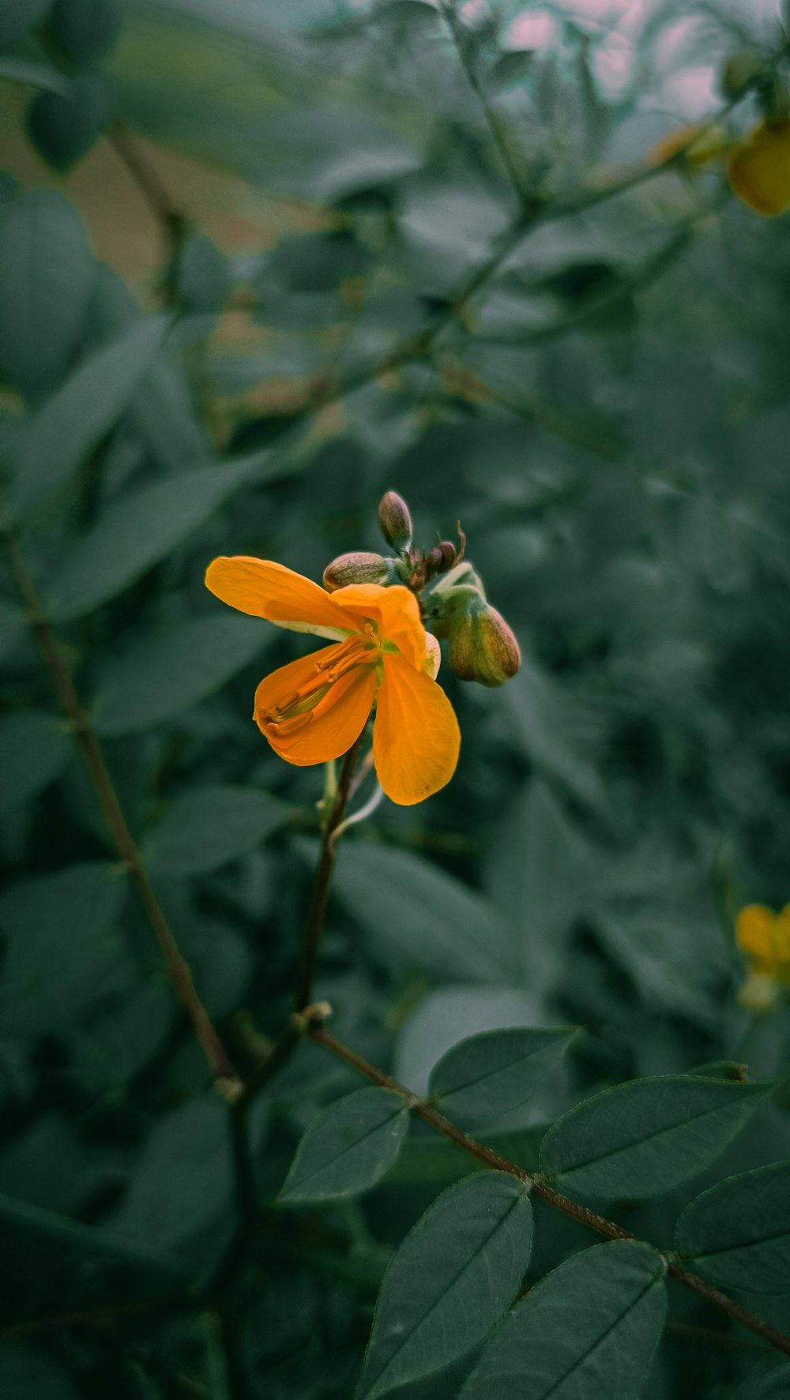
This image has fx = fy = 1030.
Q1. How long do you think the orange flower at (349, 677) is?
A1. 4.6 centimetres

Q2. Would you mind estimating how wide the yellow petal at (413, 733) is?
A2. 1.2 centimetres

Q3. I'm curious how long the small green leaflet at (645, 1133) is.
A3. 3.3 centimetres

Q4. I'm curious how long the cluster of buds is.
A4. 3.0 centimetres

